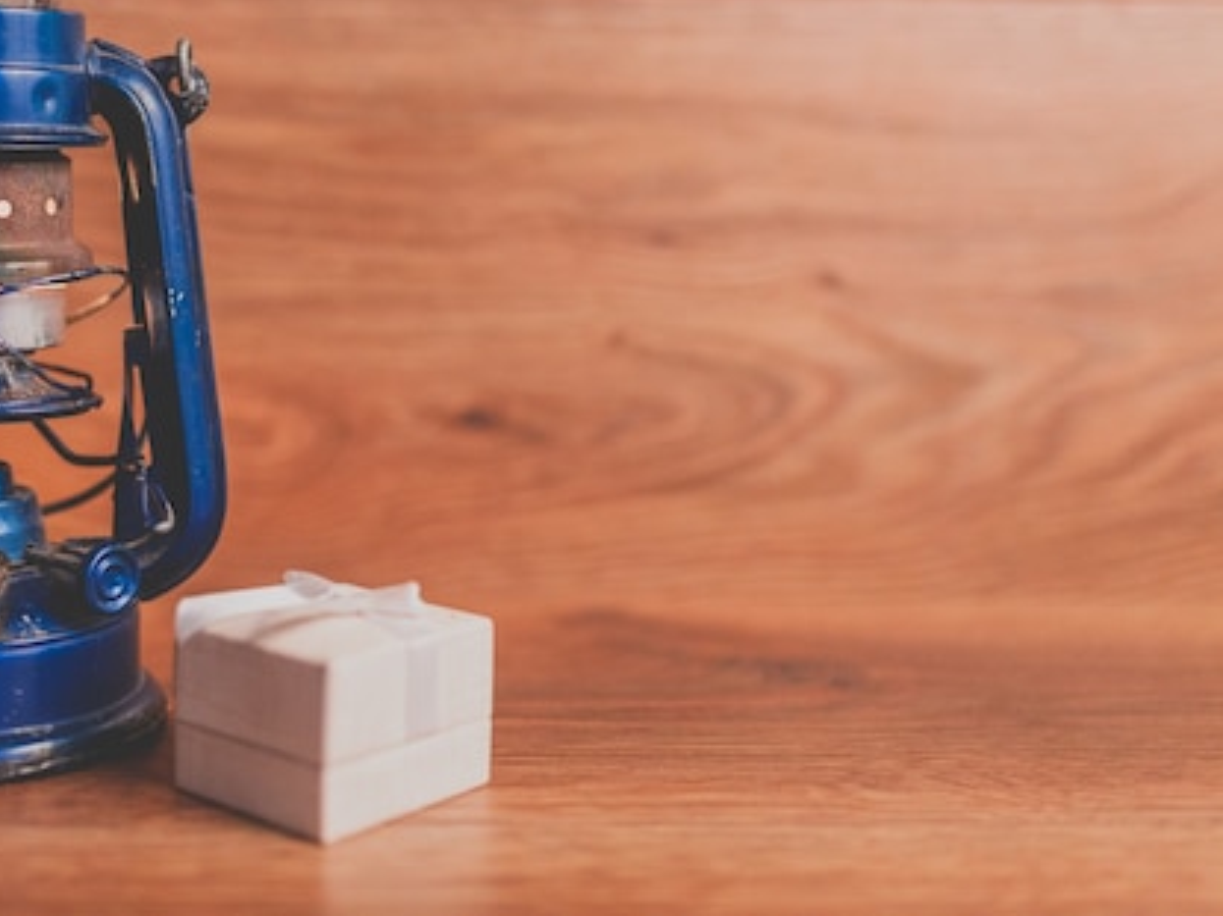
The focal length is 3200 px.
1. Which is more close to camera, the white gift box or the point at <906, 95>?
white gift box
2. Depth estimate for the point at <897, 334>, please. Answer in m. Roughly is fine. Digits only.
0.96
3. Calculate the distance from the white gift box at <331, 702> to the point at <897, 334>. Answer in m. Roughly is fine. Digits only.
0.29
